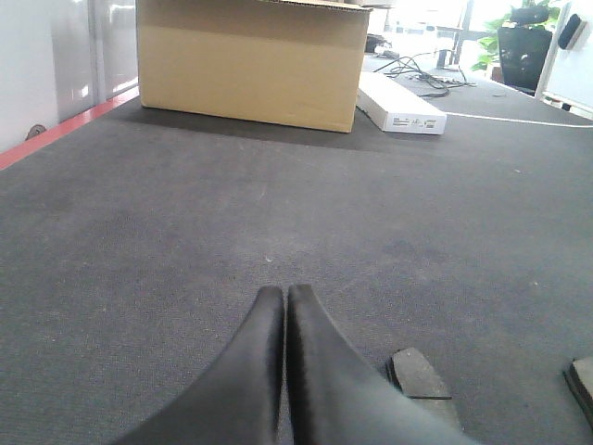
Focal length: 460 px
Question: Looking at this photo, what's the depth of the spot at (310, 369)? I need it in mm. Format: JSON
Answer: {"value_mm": 82}

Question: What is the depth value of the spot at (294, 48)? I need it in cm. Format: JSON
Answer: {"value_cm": 90.1}

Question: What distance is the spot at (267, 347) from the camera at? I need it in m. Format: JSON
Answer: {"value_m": 0.091}

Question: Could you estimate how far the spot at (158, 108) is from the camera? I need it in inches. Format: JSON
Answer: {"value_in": 38.8}

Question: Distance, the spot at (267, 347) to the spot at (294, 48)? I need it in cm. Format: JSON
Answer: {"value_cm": 87.6}

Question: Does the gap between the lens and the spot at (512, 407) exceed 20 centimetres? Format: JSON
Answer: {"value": true}

